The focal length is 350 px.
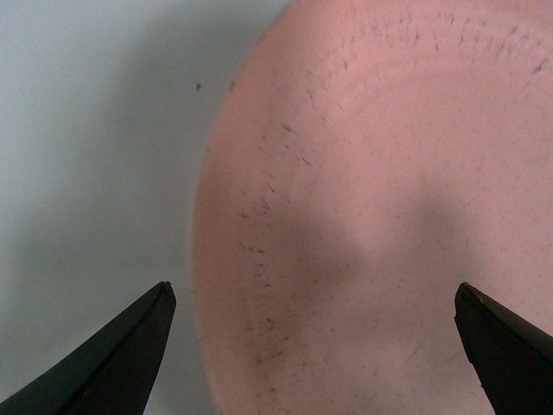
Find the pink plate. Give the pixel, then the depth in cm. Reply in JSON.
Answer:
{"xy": [390, 173], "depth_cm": 13.2}

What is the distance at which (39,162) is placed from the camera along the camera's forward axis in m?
0.108

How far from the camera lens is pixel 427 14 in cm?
14.8

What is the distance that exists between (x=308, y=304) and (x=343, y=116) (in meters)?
0.070

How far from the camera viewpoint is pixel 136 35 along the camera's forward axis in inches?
4.83

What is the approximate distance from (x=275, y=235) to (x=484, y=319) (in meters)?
0.064

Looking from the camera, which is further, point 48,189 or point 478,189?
point 478,189

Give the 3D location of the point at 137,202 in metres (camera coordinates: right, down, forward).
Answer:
(-0.045, -0.003, 0.111)

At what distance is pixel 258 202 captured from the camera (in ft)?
0.387

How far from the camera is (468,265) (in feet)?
0.433

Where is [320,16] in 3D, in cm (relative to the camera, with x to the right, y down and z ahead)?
(1.7, -7.6, 13.3)

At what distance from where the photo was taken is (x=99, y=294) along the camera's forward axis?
10.4 centimetres

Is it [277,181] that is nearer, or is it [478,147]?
[277,181]

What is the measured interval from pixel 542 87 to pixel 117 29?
7.19 inches

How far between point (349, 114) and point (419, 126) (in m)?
0.031

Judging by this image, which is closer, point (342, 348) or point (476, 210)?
point (342, 348)

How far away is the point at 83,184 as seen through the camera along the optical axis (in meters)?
0.109

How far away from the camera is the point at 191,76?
0.123 m
